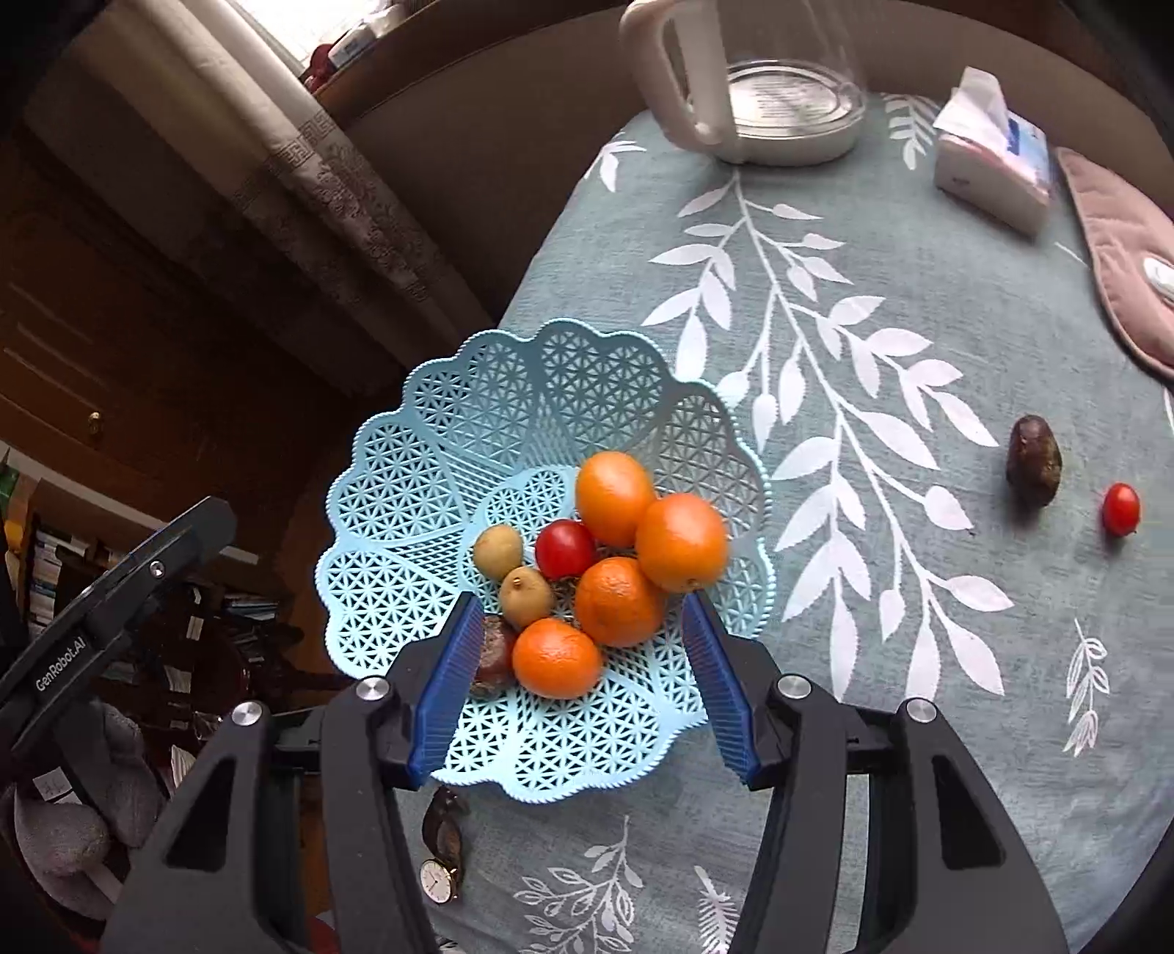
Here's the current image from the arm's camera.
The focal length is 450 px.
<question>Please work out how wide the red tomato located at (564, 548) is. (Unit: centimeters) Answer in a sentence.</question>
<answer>The true width of the red tomato located at (564, 548) is 2.7 cm.</answer>
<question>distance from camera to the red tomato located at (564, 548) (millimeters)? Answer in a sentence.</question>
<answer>Relative to the camera, the red tomato located at (564, 548) sits at a depth of 202 mm.</answer>
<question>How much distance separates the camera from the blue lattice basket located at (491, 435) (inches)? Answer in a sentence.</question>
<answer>The camera sees the blue lattice basket located at (491, 435) at a depth of 9.7 in.</answer>
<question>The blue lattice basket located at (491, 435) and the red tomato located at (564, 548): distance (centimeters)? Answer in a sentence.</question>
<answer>The direct distance between the blue lattice basket located at (491, 435) and the red tomato located at (564, 548) works out to 8.4 cm.</answer>
